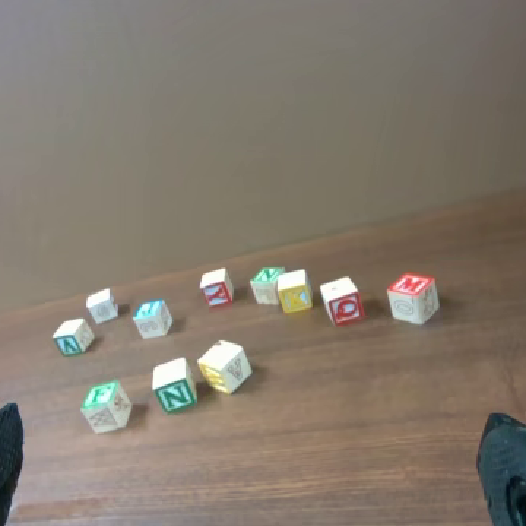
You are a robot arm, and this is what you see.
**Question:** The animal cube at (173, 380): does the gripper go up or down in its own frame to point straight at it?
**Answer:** In the end effector's frame, the vertical direction toward the animal cube at (173, 380) is down.

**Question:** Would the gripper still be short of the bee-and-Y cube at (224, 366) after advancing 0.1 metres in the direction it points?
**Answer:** Yes.

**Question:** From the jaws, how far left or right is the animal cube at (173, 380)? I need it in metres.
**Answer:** Roughly 0.067 metres to the left.

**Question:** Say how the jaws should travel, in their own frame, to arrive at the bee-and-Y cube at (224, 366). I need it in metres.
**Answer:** Go 0.024 metres to the left, 0.173 metres down and 0.253 metres forward.

